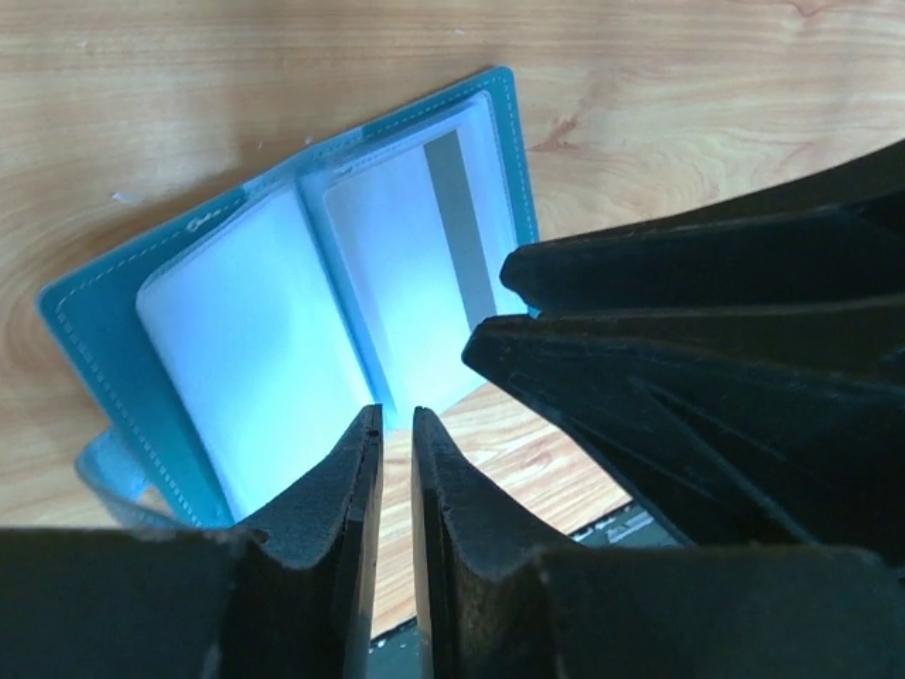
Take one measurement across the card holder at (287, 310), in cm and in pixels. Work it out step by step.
True size ≈ 15.6 cm
Opposite edges: (110, 418), (530, 201)
Size in the image = √((530 − 110)² + (418 − 201)²) = 473 px
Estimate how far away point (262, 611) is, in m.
0.037
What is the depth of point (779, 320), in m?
0.096
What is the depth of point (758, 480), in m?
0.110
